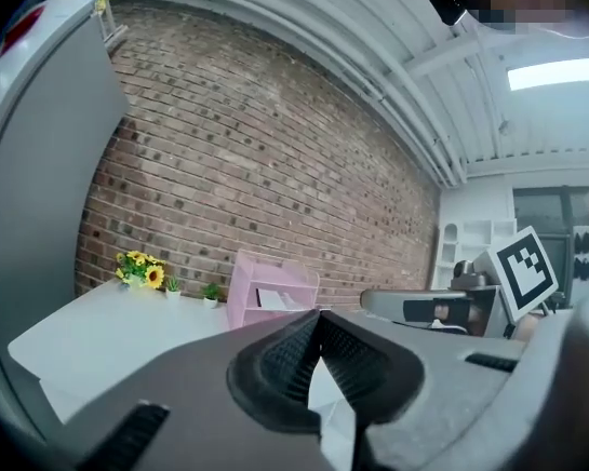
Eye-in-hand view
> Not the pixel distance, the real one: how far is the surface at x=303, y=206 from the surface at x=447, y=284, in mm? Just the number.
2226
> In this photo, does the surface at x=410, y=165 lie less than 4000 mm from the point the shot was taken from?
Yep.
> Depth of the surface at x=253, y=237 from the viewer, in mm? Just the number.
816
> Where along the depth axis is the surface at x=447, y=284, counting from the camera, in mm? Just the number.
1570
> I'd like to know the distance between the surface at x=410, y=165 and the surface at x=417, y=193. Use mm. Just the number.
353
> Please compare the surface at x=303, y=206 and the surface at x=417, y=193 and say which is nearer to the camera.
surface at x=303, y=206
> So how far away from us is the surface at x=231, y=254 in this picture, in mm? Just the number.
775
